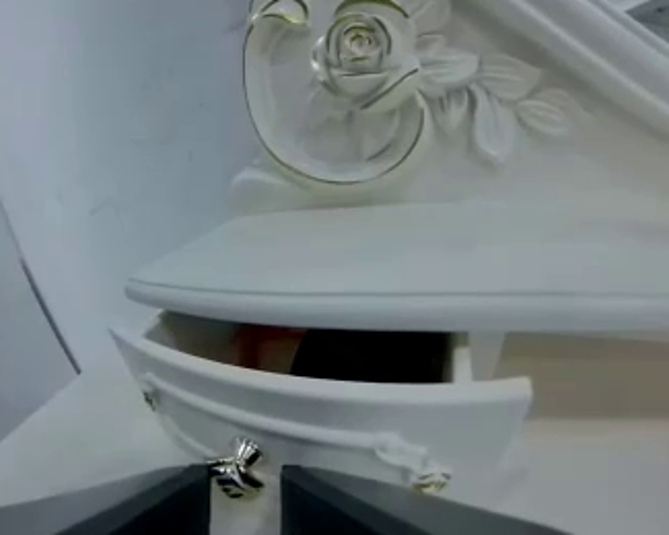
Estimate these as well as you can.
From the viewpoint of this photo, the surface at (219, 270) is 14.1 cm away.
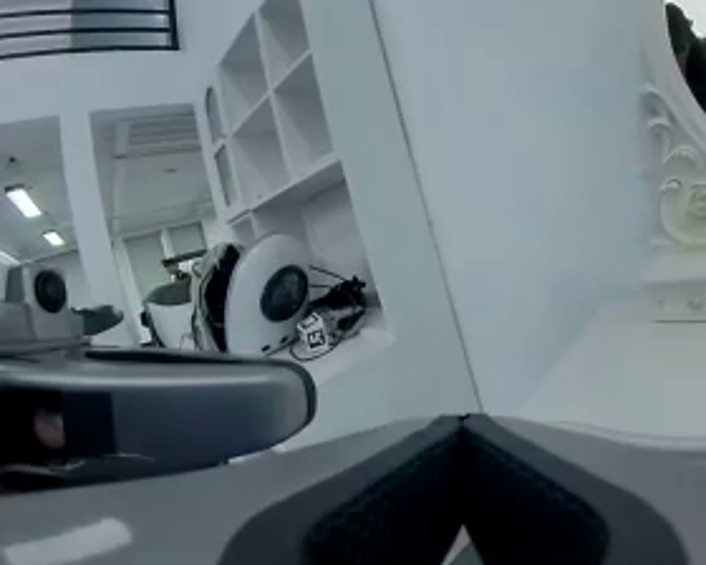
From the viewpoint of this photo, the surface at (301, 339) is 114.1 cm away.
